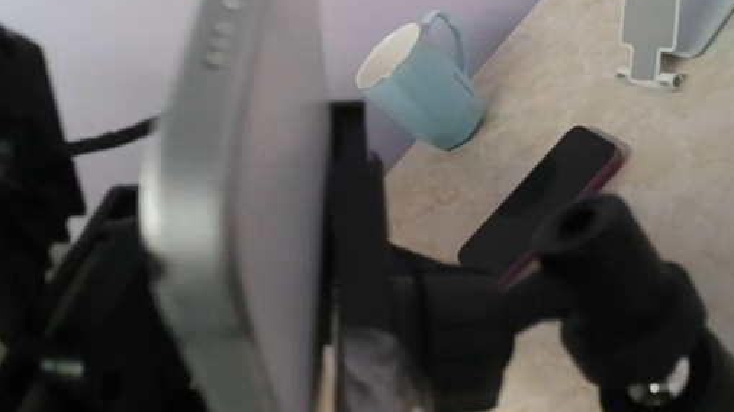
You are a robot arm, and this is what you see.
In the photo, the small silver stand seen at column 694, row 16 appears, relative to the light blue mug, more to the right.
The vertical direction in the picture that takes the light blue mug to the small silver stand seen at column 694, row 16 is up.
The light blue mug lies, in relation to the phone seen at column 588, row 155, on the left side of it in the image.
Vertical direction in the photo, the light blue mug to the phone: down.
